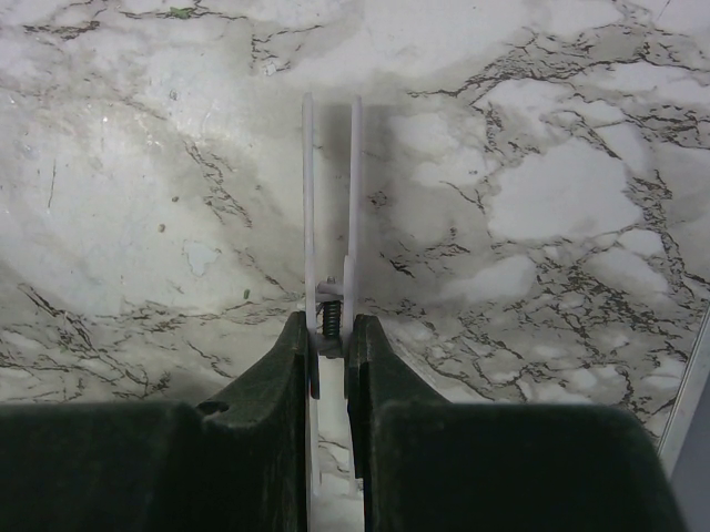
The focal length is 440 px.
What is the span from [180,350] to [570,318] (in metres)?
0.172

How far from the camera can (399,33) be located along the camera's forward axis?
6.33 inches

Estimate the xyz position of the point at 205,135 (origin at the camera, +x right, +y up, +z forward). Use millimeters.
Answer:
(-61, 53, 174)

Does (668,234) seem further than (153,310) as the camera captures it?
No

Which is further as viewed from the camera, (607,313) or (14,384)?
(14,384)

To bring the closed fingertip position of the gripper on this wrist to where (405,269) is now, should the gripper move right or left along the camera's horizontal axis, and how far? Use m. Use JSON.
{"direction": "right", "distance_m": 0.027}

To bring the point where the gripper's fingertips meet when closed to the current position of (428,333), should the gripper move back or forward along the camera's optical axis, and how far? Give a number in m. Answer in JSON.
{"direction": "forward", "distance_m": 0.040}

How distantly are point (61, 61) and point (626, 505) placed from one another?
219mm

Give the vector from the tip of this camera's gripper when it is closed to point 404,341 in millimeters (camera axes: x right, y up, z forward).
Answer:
(27, -14, 41)

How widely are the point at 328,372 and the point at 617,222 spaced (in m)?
0.135

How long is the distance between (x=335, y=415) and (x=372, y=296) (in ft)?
0.196

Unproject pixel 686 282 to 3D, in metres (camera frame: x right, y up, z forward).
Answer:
(0.135, -0.006, 0.177)

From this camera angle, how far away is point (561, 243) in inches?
6.92

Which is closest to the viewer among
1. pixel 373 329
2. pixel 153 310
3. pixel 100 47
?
pixel 373 329

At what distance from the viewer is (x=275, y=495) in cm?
6.0

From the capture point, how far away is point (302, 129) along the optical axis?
17.1 centimetres

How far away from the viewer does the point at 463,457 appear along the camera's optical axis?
0.032 meters

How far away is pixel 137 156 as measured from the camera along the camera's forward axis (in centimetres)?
17.8

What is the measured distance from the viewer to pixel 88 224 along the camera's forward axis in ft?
0.611

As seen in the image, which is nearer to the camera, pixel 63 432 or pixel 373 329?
pixel 63 432

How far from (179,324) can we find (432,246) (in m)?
0.117

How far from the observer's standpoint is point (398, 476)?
3.2cm

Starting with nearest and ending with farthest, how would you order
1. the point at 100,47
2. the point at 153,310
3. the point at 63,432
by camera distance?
the point at 63,432 < the point at 100,47 < the point at 153,310

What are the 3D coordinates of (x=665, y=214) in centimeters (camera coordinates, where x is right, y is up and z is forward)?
(12.2, 2.1, 17.1)

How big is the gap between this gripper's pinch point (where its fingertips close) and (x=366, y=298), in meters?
0.039

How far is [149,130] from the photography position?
0.175 m

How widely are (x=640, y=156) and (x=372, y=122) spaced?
0.104 meters
